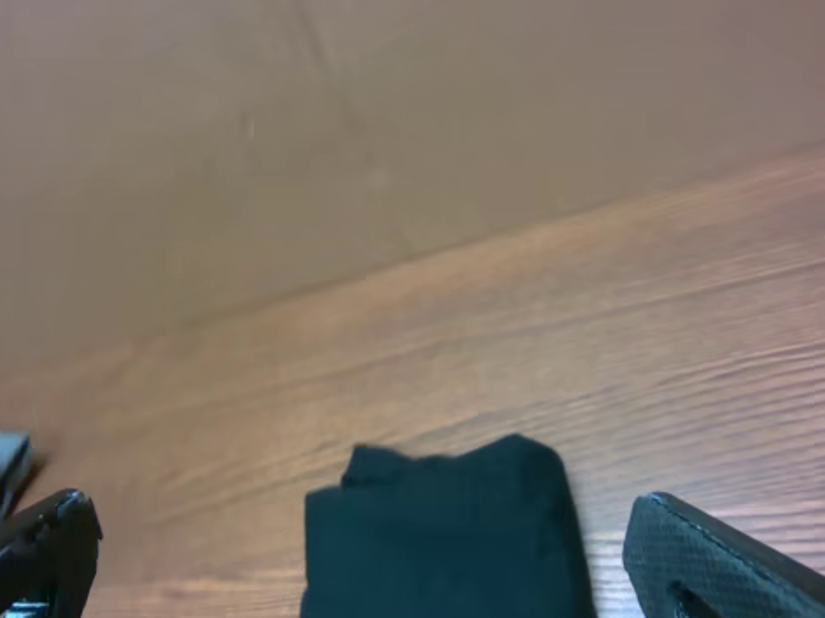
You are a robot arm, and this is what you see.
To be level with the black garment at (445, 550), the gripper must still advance 207 mm.
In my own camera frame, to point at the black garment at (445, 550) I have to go down.
